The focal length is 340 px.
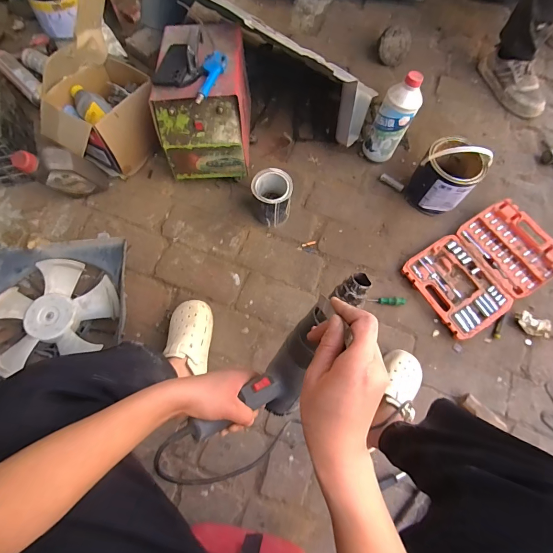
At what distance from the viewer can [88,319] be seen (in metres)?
0.85

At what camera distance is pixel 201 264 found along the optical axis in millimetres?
938

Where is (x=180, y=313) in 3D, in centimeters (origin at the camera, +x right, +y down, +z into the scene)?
(-23.6, 9.1, 83.5)

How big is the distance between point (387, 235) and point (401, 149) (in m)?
0.32

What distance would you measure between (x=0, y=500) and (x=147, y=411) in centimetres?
13.5

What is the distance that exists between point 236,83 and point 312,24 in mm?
726

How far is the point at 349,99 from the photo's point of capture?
35.53 inches

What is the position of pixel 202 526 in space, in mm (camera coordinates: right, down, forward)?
(-142, 481, 654)

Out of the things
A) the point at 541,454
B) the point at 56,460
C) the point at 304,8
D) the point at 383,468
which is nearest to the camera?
the point at 56,460

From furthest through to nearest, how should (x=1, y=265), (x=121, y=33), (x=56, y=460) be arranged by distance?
(x=121, y=33)
(x=1, y=265)
(x=56, y=460)

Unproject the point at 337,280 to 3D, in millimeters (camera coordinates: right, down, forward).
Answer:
(168, 10, 930)

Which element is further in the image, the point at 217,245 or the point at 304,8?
the point at 304,8

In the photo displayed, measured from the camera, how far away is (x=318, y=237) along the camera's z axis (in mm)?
984

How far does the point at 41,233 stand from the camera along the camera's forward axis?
95.3cm

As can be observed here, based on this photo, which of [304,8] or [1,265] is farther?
[304,8]

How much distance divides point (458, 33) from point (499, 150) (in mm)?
535

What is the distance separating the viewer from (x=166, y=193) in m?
1.01

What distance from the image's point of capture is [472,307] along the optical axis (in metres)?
0.89

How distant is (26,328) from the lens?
801 mm

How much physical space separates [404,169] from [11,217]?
3.859 ft

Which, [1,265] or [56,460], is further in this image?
[1,265]

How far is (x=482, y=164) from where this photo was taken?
0.91 metres

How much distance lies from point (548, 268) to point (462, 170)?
35.4 cm
